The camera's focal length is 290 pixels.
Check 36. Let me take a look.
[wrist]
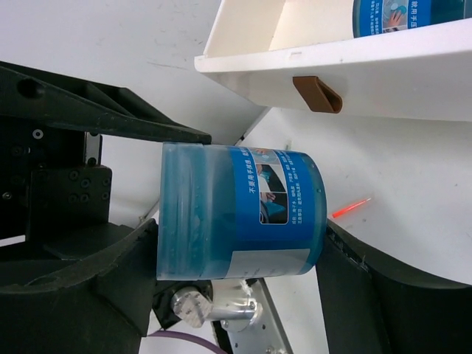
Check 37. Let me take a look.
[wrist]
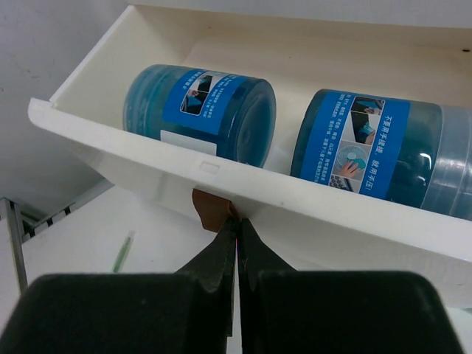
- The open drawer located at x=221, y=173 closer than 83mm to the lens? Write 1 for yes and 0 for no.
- 0
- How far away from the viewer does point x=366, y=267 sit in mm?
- 128mm
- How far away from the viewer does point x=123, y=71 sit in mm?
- 198mm
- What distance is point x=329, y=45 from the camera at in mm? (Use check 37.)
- 200mm
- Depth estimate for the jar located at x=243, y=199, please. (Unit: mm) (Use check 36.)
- 113mm
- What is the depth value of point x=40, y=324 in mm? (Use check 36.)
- 55mm
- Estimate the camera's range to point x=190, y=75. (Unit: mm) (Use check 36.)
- 561mm
